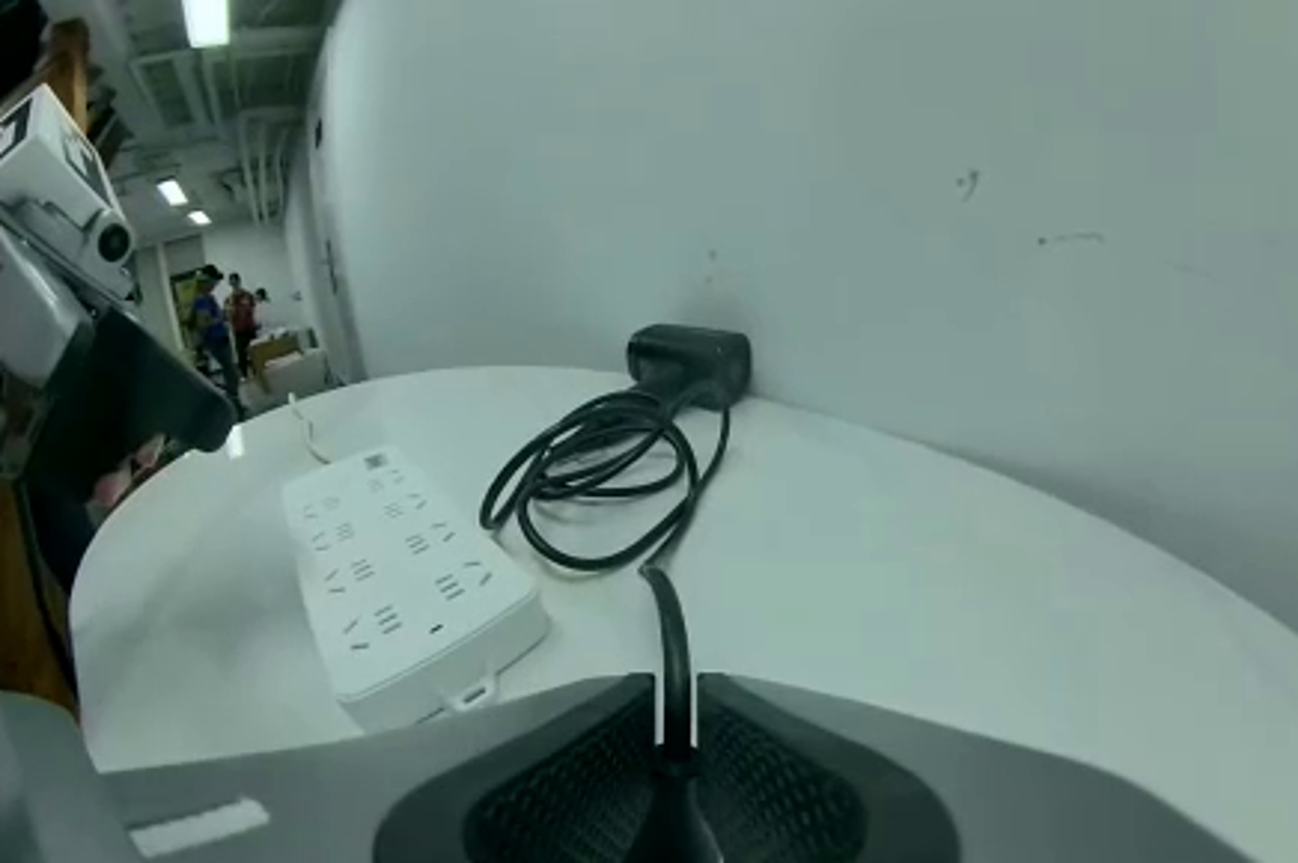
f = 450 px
Q1. From the image, estimate how long the plug at (x=680, y=364) really is. Measure in centimetres.
A1. 12.7 cm

Q2. how far away is the plug at (x=680, y=364) from the power strip at (x=421, y=611)
Measure in centimetres.
A2. 31.6 cm

Q3. Which one is less deep in the scene, the plug at (x=680, y=364) or the power strip at (x=421, y=611)?
A3. the power strip

